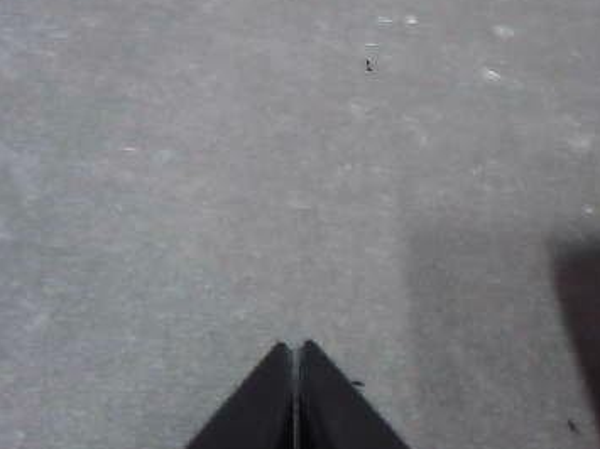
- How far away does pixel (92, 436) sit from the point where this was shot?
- 24.9 cm
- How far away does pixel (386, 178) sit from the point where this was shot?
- 38.2 cm
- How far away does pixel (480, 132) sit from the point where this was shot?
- 42.7 cm
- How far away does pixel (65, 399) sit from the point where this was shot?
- 25.8 cm
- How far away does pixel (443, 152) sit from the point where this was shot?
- 40.6 cm
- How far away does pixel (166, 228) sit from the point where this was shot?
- 33.2 cm
